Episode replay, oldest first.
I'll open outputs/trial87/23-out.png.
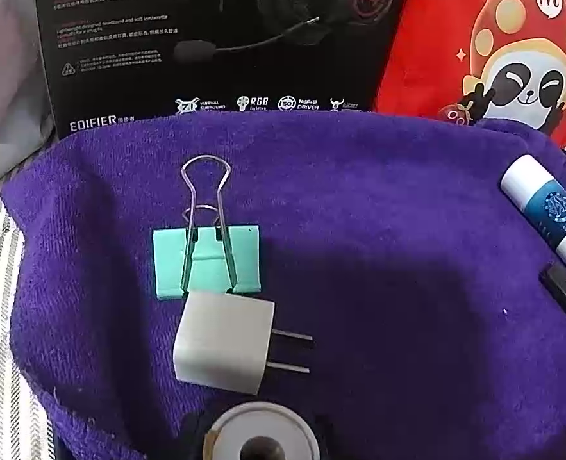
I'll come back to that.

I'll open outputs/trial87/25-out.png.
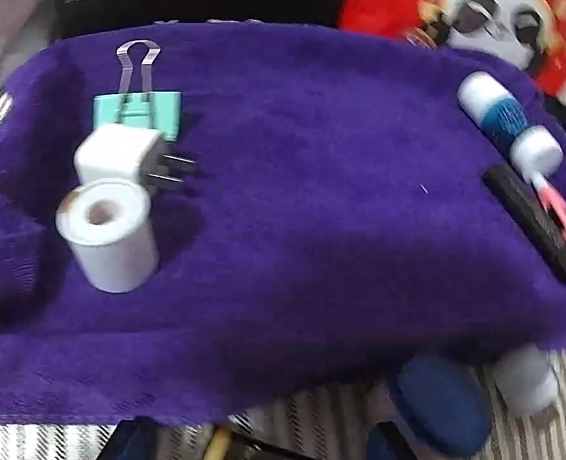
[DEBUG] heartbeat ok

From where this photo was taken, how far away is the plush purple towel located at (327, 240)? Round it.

0.16 m from the camera.

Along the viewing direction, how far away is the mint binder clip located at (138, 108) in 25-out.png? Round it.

It's roughly 0.18 m from the lens.

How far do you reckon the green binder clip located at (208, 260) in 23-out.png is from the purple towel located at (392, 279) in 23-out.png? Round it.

0.08 m

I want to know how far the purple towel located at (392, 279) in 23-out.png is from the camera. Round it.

I'd estimate 0.17 m.

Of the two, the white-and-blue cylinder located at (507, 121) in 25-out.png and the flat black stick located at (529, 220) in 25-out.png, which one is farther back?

The white-and-blue cylinder is the more distant one.

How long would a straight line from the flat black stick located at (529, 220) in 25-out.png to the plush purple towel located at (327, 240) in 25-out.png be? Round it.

Somewhere around 0.12 m.

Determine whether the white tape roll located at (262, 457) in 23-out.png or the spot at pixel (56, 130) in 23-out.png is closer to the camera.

The white tape roll located at (262, 457) in 23-out.png is nearer the lens.

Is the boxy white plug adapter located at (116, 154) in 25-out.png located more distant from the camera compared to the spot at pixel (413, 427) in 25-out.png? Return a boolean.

true

